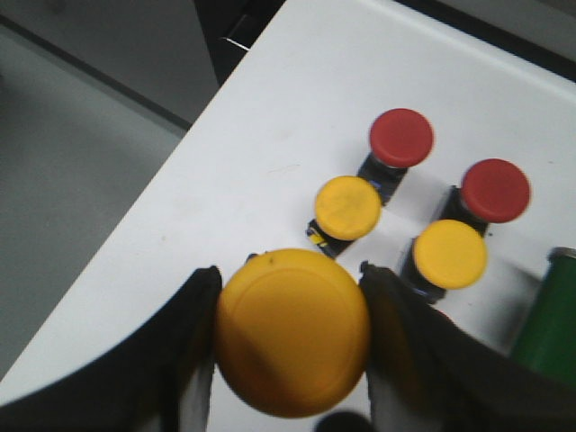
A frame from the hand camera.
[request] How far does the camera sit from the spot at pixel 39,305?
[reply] It's about 1.048 m away.
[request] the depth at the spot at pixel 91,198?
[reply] Roughly 1.136 m.
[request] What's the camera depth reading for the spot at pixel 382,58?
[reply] It's 0.362 m away.
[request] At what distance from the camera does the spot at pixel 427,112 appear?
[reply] It's roughly 0.345 m from the lens.
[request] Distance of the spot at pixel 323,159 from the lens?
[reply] Looks like 0.337 m.
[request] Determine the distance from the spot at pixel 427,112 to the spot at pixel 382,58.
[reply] roughly 0.060 m
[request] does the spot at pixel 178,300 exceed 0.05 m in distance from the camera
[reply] Yes
